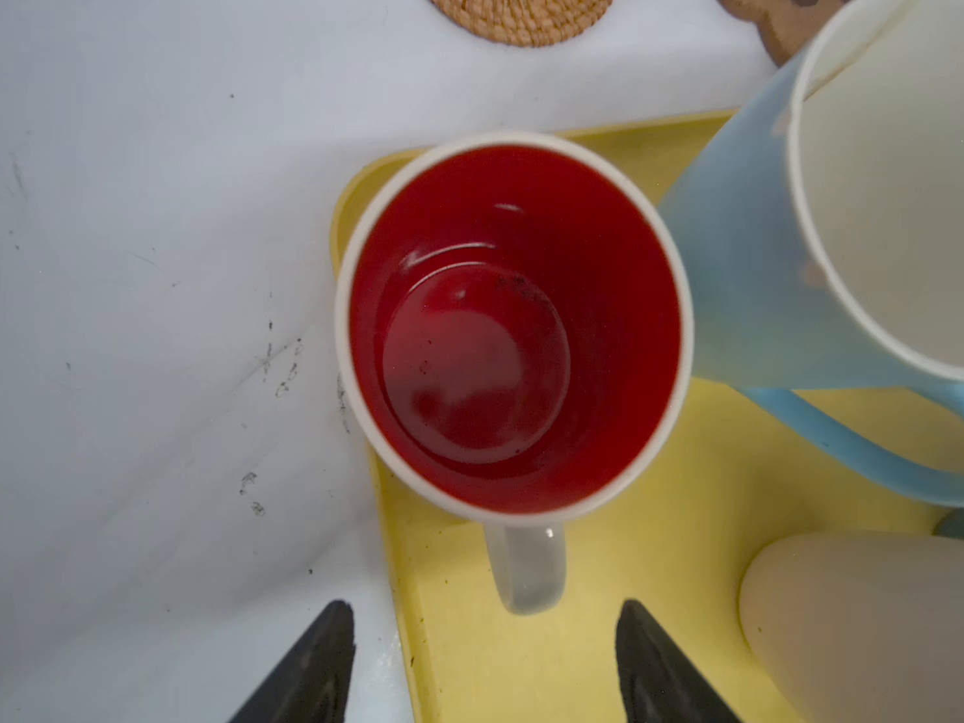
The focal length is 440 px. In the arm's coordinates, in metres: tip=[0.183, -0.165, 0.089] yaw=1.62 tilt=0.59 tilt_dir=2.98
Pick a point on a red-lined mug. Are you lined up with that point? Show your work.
Red-lined mug: pixel (515, 299)
Going straight down, the gripper lands at: (454, 541)
Error right in the image ≈ 0.022 m
Error up in the image ≈ 0.088 m
Image right, in the arm's axes = (cos(yaw), sin(yaw)) = (cos(1.62), sin(1.62)) = (-0.049, 0.999)
Image up, in the arm's axes = (-sin(yaw), cos(yaw)) = (-0.999, -0.049)
Move = error right · image right + error up · image up = 0.022 · (-0.049, 0.999) + 0.088 · (-0.999, -0.049) = (-0.089, 0.018) m
Target = tip + move = (0.183, -0.165) + (-0.089, 0.018) = (0.094, -0.147) m
Distance to move = √((-0.089)² + 0.018²) = 0.091 m
Lined up (within 0.02 m)? 0.091 ≥ 0.02, so no
